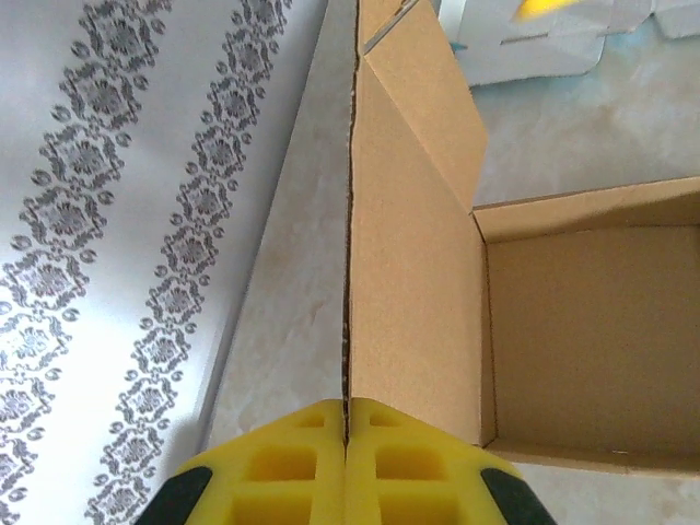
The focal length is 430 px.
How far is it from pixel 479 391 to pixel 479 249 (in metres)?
0.097

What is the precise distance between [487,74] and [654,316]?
0.246m

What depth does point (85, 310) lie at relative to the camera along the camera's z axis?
42.5 centimetres

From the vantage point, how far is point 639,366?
10.18 inches

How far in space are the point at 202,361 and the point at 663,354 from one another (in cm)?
46.7

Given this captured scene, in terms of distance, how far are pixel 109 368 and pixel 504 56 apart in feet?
1.624

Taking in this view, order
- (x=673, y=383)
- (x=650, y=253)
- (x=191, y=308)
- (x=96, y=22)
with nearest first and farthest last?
(x=673, y=383), (x=650, y=253), (x=96, y=22), (x=191, y=308)

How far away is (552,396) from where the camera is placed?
0.276 metres

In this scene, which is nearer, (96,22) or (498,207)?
(498,207)

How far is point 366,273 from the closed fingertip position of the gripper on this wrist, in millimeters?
60

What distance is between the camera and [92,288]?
0.426 metres

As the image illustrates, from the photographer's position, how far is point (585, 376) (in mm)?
270

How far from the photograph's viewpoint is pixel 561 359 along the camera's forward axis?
280 millimetres

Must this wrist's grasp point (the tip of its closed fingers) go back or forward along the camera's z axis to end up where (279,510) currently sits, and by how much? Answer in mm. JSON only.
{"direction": "back", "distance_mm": 34}

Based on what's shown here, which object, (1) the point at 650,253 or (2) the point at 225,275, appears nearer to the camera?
(1) the point at 650,253

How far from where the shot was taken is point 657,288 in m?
0.266

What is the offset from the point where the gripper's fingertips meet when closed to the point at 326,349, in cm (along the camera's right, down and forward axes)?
(-1.7, 5.0, 34.4)

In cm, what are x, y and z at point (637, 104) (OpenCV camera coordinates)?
(21.3, -11.7, 30.8)

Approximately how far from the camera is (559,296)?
292mm

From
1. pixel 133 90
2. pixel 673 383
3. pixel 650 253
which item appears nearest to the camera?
pixel 673 383

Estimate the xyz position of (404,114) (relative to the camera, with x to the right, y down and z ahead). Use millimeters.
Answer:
(28, -68, 193)

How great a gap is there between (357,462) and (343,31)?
548mm

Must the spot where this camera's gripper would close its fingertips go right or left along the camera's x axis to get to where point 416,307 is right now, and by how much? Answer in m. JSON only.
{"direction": "right", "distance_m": 0.030}

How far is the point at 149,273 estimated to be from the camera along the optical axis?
466 mm

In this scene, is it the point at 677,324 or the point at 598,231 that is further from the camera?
the point at 598,231

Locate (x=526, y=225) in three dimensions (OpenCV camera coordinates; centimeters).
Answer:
(12.7, -2.8, 29.5)

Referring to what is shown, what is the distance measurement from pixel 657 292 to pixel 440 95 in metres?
0.187
